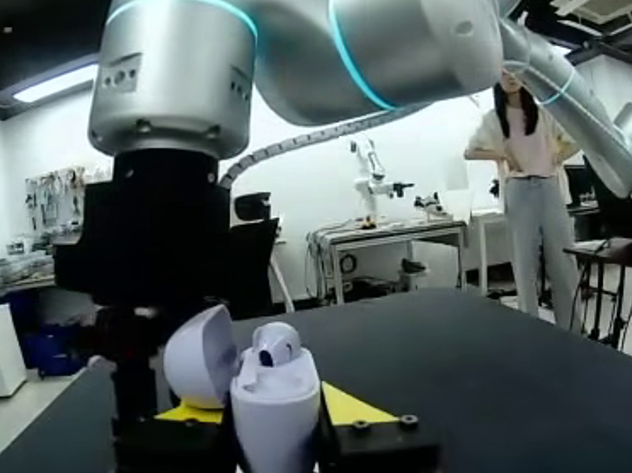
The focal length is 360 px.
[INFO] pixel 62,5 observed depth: 214 cm
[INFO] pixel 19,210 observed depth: 276 cm
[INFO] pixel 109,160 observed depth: 290 cm
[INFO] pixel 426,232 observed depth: 233 cm
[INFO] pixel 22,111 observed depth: 275 cm
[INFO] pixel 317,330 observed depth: 57 cm
